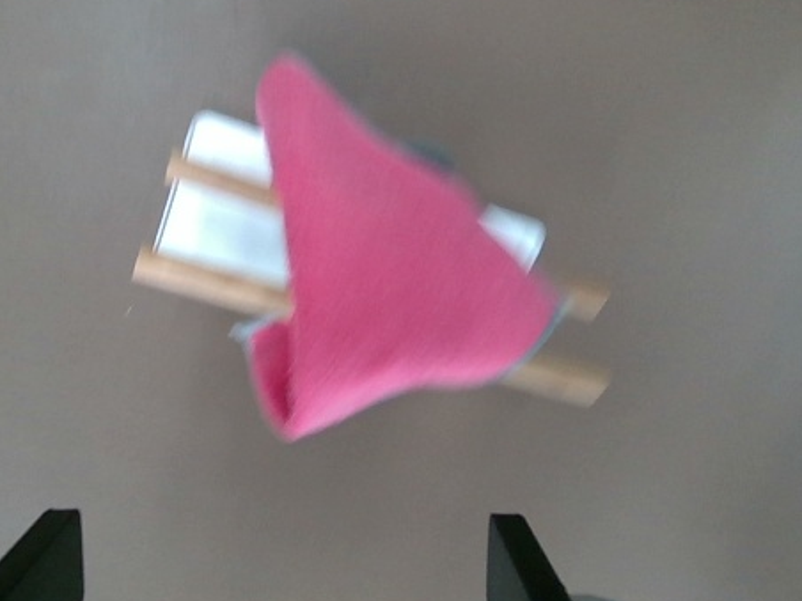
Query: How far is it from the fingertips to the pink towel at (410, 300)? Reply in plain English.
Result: The gap from the gripper tips to the pink towel at (410, 300) is around 13.4 cm.
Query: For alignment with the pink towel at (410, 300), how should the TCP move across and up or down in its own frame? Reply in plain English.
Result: The sideways and vertical offset from the gripper's axis to the pink towel at (410, 300) is 4.2 cm to the right and 3.7 cm up.
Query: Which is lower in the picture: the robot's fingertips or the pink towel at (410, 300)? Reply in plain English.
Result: The robot's fingertips are lower in the picture.
